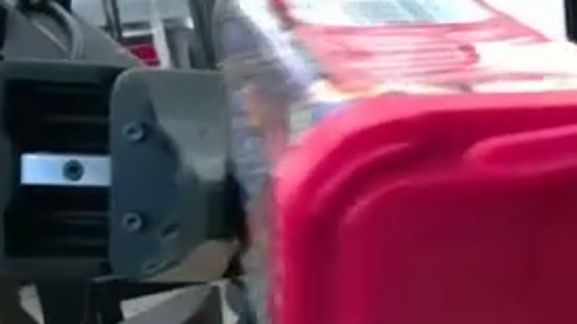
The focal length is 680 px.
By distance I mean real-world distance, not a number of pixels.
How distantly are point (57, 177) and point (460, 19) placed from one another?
147mm

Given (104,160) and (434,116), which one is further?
(104,160)

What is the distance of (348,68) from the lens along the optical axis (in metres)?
0.07

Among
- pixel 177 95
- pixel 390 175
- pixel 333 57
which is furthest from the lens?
pixel 177 95

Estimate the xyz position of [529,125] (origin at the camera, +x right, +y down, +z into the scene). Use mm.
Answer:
(22, -3, 59)

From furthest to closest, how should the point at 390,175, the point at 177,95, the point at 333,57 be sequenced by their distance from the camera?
the point at 177,95
the point at 333,57
the point at 390,175

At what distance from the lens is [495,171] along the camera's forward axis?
2.31 inches

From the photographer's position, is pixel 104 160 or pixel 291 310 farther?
pixel 104 160

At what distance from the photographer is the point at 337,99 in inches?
2.61

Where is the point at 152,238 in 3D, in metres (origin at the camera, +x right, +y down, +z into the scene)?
(-0.037, 0.022, 0.196)

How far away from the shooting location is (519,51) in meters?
0.08

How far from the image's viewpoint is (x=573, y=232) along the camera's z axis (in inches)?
2.45

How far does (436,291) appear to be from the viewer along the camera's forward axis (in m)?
0.06

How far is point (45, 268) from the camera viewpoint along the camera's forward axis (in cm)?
20.7

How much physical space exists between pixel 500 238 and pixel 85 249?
0.561 ft

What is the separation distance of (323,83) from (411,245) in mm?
21

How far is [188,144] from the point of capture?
7.59 inches

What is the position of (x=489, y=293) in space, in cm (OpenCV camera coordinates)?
(2.0, 1.3, 6.4)

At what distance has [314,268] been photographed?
0.06 meters

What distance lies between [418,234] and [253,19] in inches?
2.28

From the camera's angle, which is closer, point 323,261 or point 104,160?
point 323,261

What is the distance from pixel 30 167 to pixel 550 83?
17.1 cm
